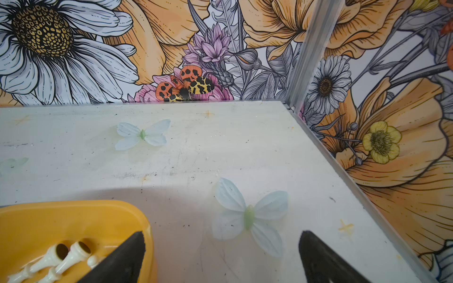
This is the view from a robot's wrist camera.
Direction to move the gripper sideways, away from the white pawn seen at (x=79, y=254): right.
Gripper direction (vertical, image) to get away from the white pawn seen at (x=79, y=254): up.
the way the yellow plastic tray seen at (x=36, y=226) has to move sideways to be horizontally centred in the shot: right.
